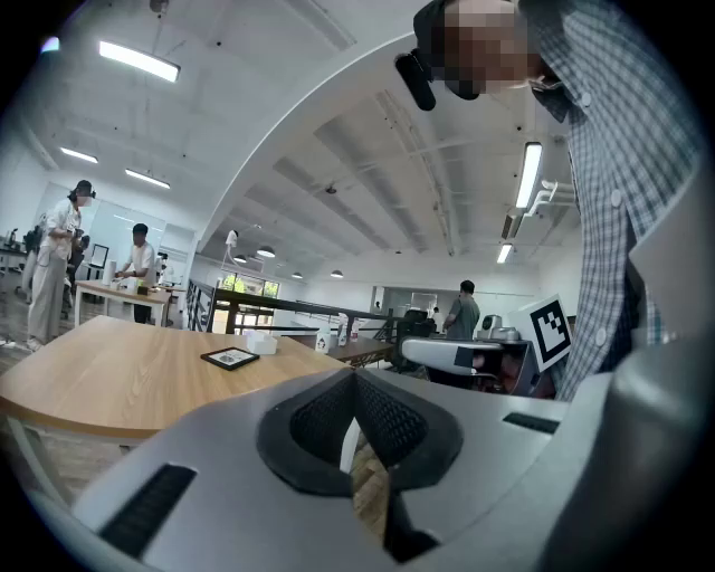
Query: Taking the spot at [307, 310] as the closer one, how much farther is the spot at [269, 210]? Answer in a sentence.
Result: The extra depth of the spot at [269, 210] over the spot at [307, 310] is 2.85 m.
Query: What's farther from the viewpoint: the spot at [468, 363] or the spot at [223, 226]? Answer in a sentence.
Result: Of the spot at [468, 363] and the spot at [223, 226], the more remote from the camera is the spot at [223, 226].
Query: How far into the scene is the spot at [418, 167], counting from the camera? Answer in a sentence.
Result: The range from the camera to the spot at [418, 167] is 2.33 m.
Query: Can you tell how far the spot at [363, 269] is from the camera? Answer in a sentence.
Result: The camera's distance to the spot at [363, 269] comes out to 6.47 m.
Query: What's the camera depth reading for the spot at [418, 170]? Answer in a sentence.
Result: The camera sees the spot at [418, 170] at a depth of 2.41 m.
